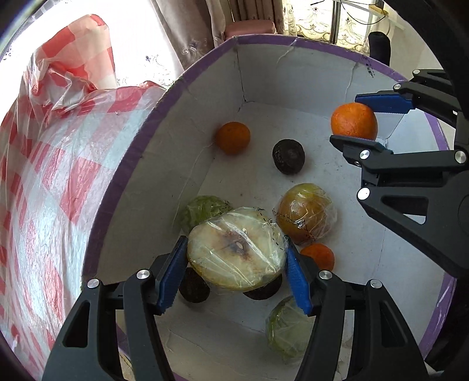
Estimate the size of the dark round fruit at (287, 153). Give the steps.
True size ≈ 4.1 cm
Opposite edges: (283, 139), (294, 174)
Apparent size = √((294 - 283)² + (174 - 139)²) = 37 px
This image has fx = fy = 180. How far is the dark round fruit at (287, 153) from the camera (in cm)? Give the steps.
Depth = focal length × true size / apparent size = 180 × 4.1 / 37 = 19.9 cm
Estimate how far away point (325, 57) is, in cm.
15.0
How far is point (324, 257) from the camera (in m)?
0.14
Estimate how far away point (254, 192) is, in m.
0.20
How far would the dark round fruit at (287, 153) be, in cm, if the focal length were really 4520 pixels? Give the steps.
Depth = focal length × true size / apparent size = 4520 × 4.1 / 37 = 500.9 cm
